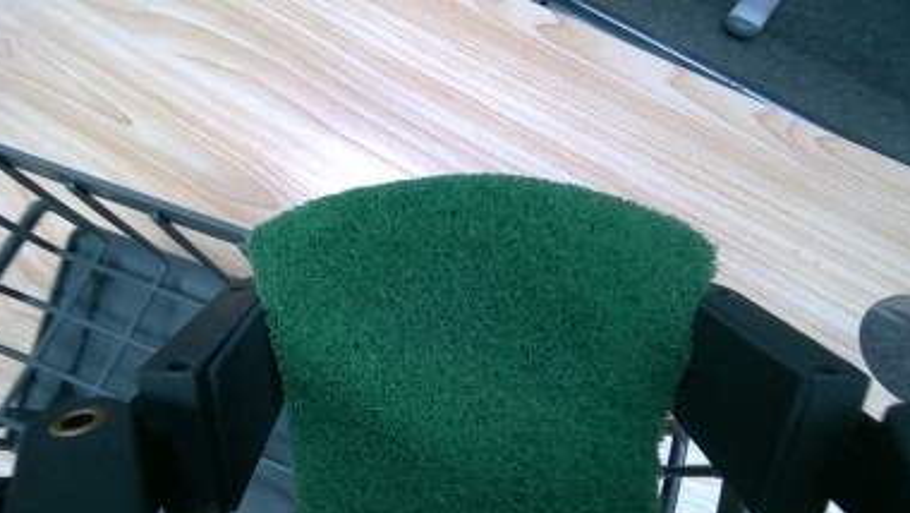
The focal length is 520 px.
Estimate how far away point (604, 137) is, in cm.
25.6
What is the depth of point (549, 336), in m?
0.082
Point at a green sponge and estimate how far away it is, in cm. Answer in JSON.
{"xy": [482, 298], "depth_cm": 8.3}
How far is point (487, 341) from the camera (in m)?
0.083
